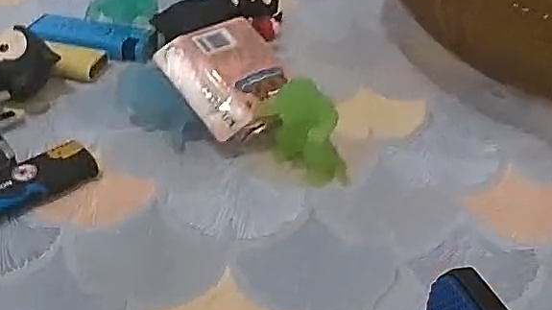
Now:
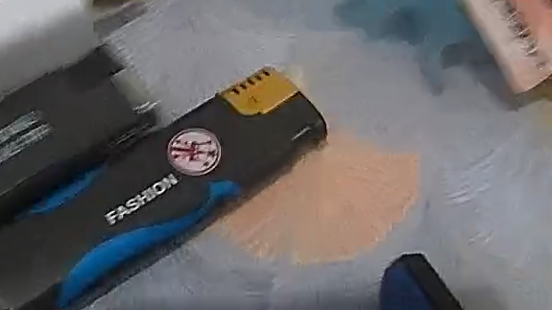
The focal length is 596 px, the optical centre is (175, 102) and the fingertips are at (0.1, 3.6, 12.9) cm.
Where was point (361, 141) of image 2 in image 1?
[123, 175]
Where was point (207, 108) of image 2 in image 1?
[37, 157]
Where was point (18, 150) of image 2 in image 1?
out of view
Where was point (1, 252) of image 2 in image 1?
out of view
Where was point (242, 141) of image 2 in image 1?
[50, 169]
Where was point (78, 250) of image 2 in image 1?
out of view
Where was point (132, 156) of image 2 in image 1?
out of view
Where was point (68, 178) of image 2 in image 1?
out of view
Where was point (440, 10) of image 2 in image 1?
[178, 107]
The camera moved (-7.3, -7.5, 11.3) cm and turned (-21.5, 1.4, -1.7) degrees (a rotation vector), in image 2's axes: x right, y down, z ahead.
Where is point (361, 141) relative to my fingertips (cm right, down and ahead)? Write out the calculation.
In image 1: (123, 175)
Lens distortion: small
Corrected for the turn = (123, 175) rotated by (21.5, -1.4, 1.7) degrees = (108, -54)
Parallax in x = 108 - 361 = -253 px
Pixels from centre = 108 - 175 = -67 px
Depth = (focal length * move right - pixels from centre * move ahead) / parallax = (596 * (-7.3) - (-67) * 11.3) / (-253) = (-4350.8 - (-757.1)) / (-253) = -3593.7 / (-253) = 14.2 cm
Right of the camera ≈ 4.6 cm
Down from the camera ≈ 1.0 cm
From the fingertips = (right, down, depth) - fingertips = (4.6, 1.0, 14.2) - (0.1, 3.6, 12.9) = (4.5, -2.6, 1.3) cm
Between the fingers? no
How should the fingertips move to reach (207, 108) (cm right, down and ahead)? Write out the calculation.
In image 1: (37, 157)
Lens distortion: small
Corrected for the turn = (37, 157) rotated by (21.5, -1.4, 1.7) degrees = (18, -76)
Parallax in x = 18 - 207 = -189 px
Pixels from centre = 18 - 175 = -157 px
Depth = (focal length * move right - pixels from centre * move ahead) / parallax = (596 * (-7.3) - (-157) * 11.3) / (-189) = (-4350.8 - (-1774.1)) / (-189) = -2576.7 / (-189) = 13.6 cm
Right of the camera = (x - centre x) * depth / focal length = (207 - 175) * 13.6 / 596 = 0.7 cm
Down from the camera = (y - centre y) * depth / focal length = (108 - 102) * 13.6 / 596 = 0.1 cm
From the fingertips = (right, down, depth) - fingertips = (0.7, 0.1, 13.6) - (0.1, 3.6, 12.9) = (0.6, -3.5, 0.7) cm
Between the fingers? no
